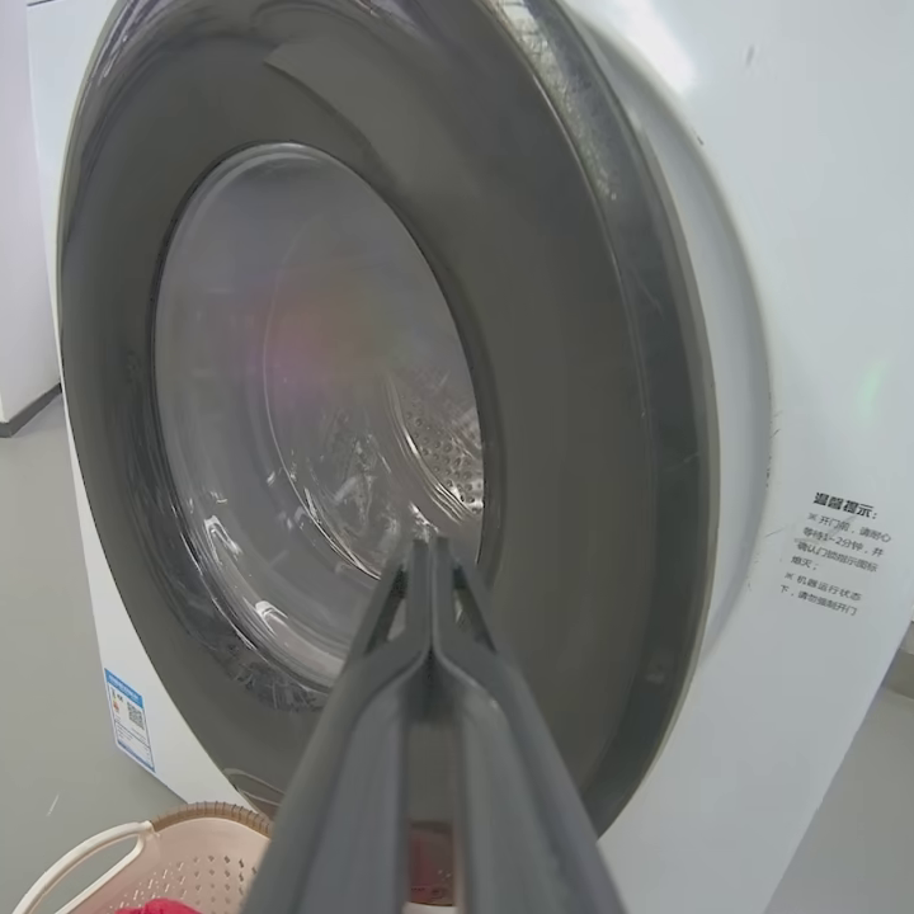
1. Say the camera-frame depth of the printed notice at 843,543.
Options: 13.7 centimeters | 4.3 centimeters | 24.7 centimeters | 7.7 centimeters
24.7 centimeters
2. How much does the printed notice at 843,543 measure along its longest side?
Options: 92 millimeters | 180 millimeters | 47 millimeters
47 millimeters
